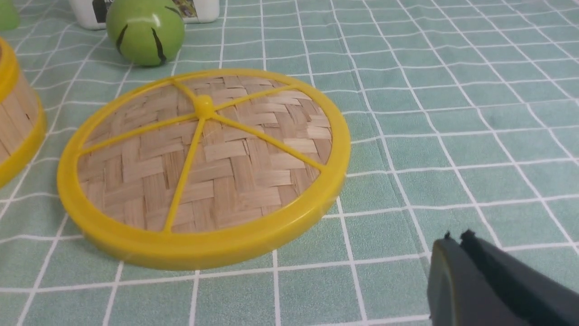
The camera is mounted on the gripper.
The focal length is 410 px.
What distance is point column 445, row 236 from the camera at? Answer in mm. 260 millimeters.
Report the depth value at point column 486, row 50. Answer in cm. 44.5 centimeters.
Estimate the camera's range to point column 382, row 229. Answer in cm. 26.7 centimeters.
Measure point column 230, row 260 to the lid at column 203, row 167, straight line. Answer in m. 0.066 meters.
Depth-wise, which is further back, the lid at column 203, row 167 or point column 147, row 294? The lid at column 203, row 167.
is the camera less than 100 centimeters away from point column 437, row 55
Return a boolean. True
